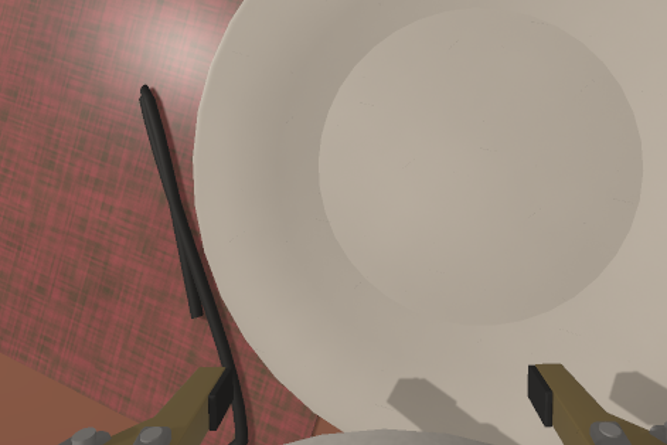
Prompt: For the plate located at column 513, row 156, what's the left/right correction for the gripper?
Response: Right: 5.6 cm.

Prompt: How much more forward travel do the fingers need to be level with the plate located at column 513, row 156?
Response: 5.6 cm.

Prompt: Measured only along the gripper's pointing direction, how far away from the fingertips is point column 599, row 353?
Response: 3.5 cm.

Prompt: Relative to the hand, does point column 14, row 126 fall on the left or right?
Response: Left.

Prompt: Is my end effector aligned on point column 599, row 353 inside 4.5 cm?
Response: No.

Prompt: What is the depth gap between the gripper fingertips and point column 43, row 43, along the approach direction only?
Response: 11.7 cm.

